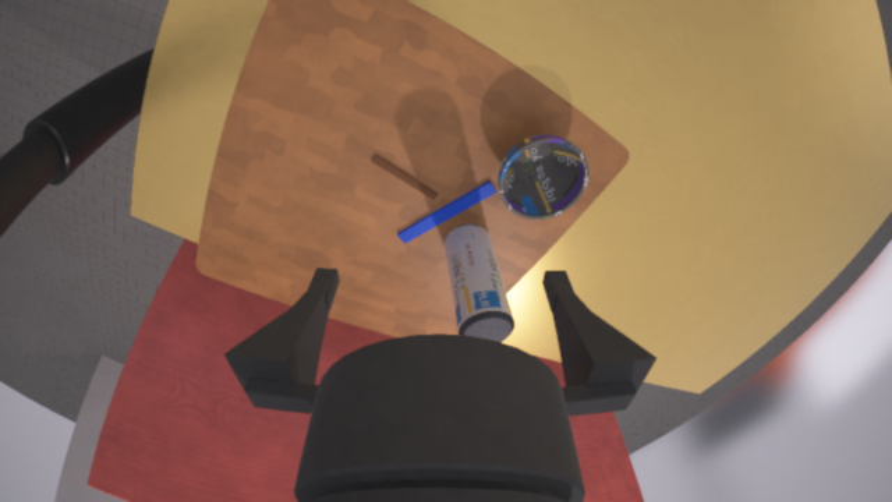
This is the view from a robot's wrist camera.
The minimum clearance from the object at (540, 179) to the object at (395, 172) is 7 cm.
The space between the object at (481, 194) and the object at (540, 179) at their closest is 2 cm.
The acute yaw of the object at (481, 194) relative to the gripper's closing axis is 32°.
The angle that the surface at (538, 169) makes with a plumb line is 90°.
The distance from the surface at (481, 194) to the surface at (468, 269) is 8 cm.
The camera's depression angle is 48°.
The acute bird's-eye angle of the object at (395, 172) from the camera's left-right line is 40°.
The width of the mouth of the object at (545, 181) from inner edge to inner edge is 8 cm.
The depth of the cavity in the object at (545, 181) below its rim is 4 cm.
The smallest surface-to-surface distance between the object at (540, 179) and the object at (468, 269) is 5 cm.
